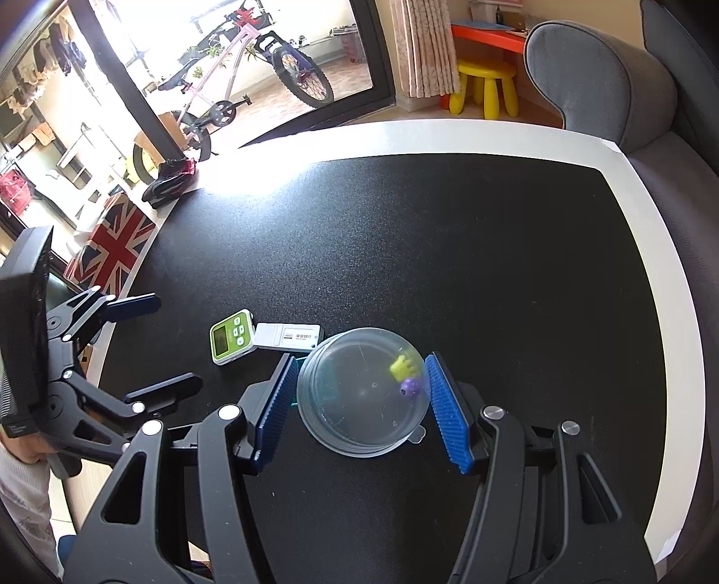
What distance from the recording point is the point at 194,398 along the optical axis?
0.20m

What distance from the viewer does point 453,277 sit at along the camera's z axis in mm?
203

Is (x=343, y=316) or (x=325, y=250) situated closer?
(x=343, y=316)

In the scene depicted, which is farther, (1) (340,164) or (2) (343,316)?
(1) (340,164)

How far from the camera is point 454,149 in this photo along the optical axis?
277 millimetres

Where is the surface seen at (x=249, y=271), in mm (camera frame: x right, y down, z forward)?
(-108, -19, 258)

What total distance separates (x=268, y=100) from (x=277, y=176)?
1783 millimetres

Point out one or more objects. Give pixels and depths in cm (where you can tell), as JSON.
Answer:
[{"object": "yellow stool", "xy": [488, 87], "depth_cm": 82.5}, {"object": "Union Jack box", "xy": [113, 252]}, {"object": "black table", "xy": [449, 252], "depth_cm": 21.5}, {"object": "black shoe", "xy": [169, 183], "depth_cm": 38.2}, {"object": "timer", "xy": [230, 337], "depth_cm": 21.7}, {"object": "clear plastic cup", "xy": [362, 391]}]

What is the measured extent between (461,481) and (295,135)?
470mm

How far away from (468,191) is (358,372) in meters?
0.21

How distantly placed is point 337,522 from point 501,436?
0.479 feet

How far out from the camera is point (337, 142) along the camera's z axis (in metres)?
0.34

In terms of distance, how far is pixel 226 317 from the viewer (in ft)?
0.78

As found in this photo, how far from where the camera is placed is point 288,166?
1.102 feet

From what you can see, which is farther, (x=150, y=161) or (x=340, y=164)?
(x=150, y=161)

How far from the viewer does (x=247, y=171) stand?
0.36 meters

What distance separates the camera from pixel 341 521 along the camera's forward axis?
13.6cm

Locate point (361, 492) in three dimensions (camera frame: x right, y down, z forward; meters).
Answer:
(0.001, 0.130, 0.145)
